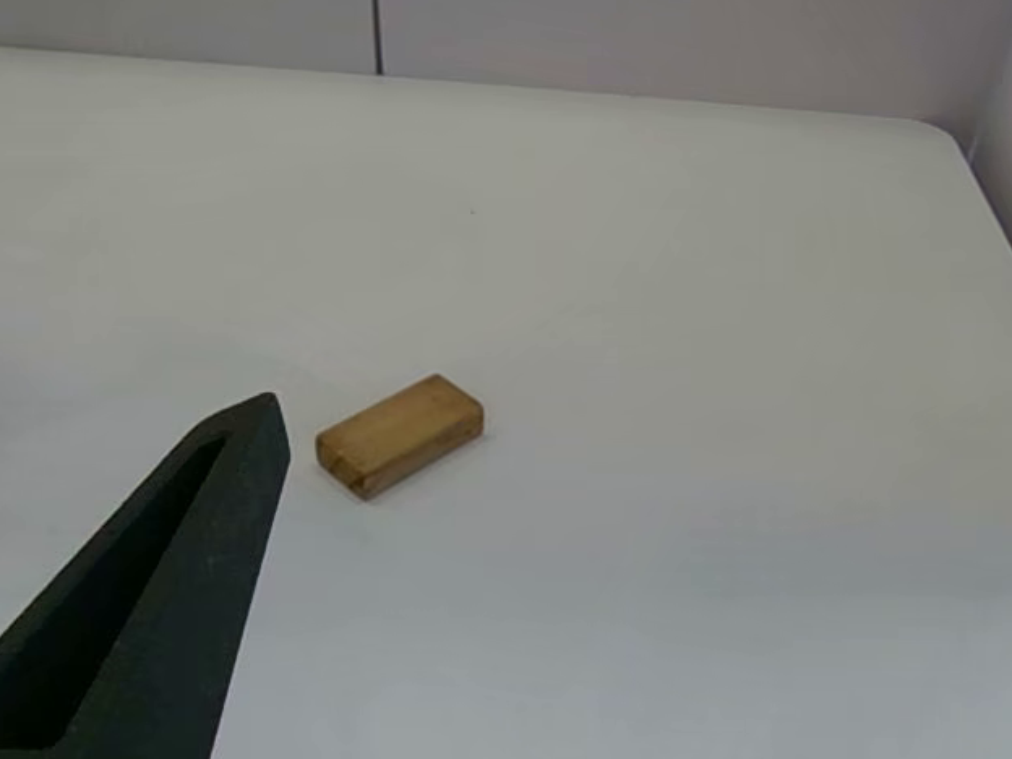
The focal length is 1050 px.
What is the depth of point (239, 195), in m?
0.557
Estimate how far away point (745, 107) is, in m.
0.690
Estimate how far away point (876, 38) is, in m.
0.648
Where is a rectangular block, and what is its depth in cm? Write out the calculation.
Pixel: (401, 435)
Endpoints: (329, 473), (469, 394)
Apparent span = √((469 − 329)² + (473 − 394)²) = 161 px
True span ≈ 6.3 cm
Depth = focal length × true span / apparent span = 1050 × 6.3 / 161 = 41.1 cm
